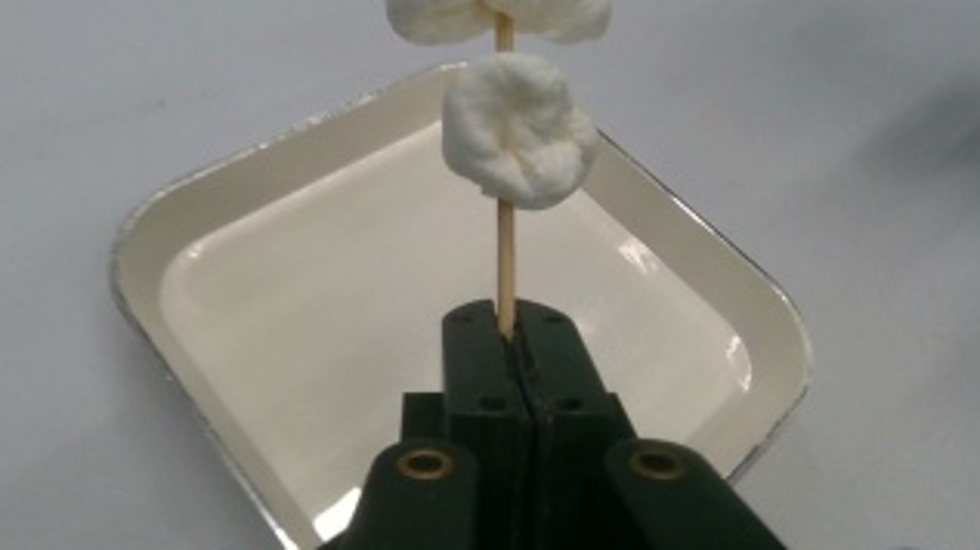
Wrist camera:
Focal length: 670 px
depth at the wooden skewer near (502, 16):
111 millimeters.
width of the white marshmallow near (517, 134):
23 millimeters.
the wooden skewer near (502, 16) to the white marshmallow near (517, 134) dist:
28 millimeters.
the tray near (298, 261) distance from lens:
195 millimeters.
